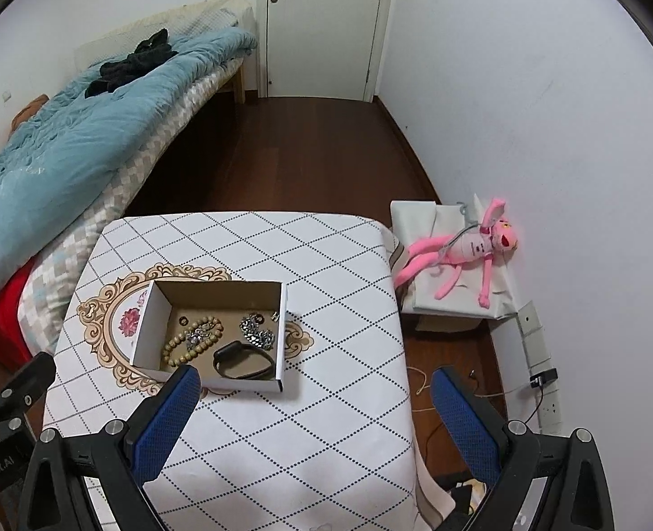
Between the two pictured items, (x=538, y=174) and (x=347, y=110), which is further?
(x=347, y=110)

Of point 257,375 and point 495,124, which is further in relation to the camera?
point 495,124

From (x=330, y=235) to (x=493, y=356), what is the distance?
27.39 inches

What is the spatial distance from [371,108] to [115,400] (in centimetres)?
233.9

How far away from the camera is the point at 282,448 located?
0.897 feet

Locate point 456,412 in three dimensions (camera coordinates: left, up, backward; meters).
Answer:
(-0.047, -0.051, -0.081)

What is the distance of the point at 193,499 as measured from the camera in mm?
214

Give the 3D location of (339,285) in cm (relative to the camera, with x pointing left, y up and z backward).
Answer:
(-1.9, -3.0, -41.8)

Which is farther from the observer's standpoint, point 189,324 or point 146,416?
point 189,324

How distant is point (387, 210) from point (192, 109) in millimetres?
950

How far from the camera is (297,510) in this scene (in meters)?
0.226

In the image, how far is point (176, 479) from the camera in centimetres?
22.5

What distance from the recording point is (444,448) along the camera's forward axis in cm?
64.3

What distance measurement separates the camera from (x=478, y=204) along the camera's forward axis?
2.724ft

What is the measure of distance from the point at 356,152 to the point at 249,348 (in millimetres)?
1403

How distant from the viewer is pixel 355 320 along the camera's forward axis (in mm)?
386

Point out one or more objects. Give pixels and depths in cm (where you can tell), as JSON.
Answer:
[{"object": "pink plush toy", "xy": [466, 251], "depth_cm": 75.8}, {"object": "open cardboard box", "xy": [146, 329], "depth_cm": 28.3}, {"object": "diamond-pattern cloth", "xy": [294, 454], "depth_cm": 27.0}, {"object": "black band", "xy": [243, 365]}, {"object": "tan bead bracelet", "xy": [190, 339]}, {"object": "silver chain", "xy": [255, 333]}]

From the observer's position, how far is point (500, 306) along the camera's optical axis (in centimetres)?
71.1
